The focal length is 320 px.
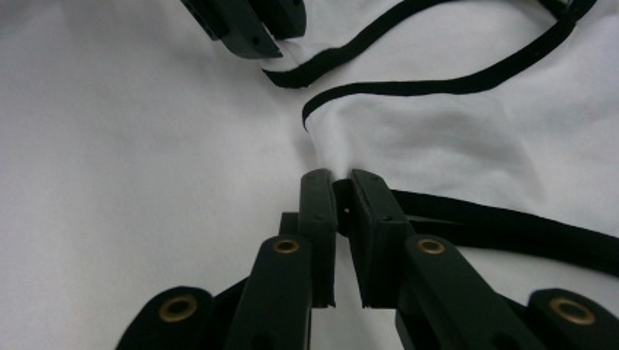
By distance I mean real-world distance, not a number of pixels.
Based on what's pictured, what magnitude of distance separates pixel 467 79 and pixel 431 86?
0.058 ft

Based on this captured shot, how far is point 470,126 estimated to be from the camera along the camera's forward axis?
0.120 metres

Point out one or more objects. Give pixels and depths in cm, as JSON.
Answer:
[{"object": "cloth", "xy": [408, 137], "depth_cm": 12.2}]

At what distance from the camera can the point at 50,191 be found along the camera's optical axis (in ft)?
0.427

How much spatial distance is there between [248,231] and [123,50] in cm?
11.4

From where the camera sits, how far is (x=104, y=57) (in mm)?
155

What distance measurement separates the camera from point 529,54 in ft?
0.471

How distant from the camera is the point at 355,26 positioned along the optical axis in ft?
0.497

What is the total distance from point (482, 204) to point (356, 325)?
0.062 meters

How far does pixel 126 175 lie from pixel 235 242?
0.056 m

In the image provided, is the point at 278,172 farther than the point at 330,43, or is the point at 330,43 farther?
the point at 330,43

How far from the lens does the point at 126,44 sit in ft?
0.516

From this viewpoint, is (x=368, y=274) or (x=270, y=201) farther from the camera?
(x=270, y=201)

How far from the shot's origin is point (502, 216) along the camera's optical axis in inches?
4.28

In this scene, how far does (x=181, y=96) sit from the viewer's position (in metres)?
0.145

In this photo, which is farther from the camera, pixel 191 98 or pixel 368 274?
pixel 191 98

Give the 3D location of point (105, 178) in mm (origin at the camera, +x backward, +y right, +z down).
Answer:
(-132, -85, 1)

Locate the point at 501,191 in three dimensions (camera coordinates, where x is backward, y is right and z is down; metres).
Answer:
(-0.115, 0.070, 0.006)
